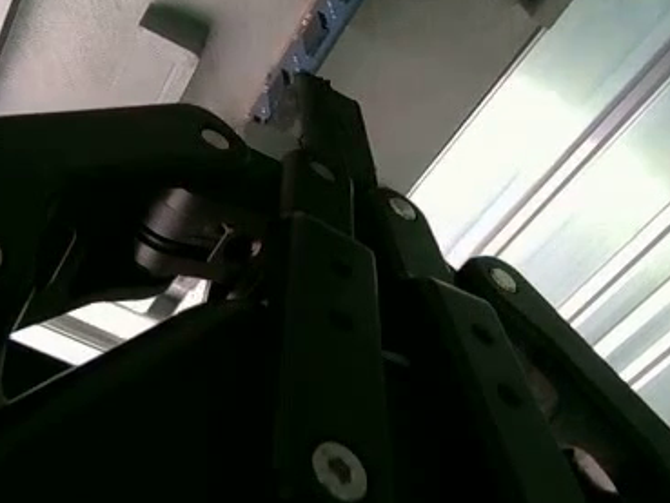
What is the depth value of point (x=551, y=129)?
approximately 21.1 cm
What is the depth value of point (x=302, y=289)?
approximately 9.0 cm
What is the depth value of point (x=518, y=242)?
approximately 23.6 cm
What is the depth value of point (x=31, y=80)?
approximately 18.6 cm
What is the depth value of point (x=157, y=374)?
approximately 7.7 cm
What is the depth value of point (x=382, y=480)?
approximately 7.2 cm
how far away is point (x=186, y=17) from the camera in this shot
approximately 17.8 cm
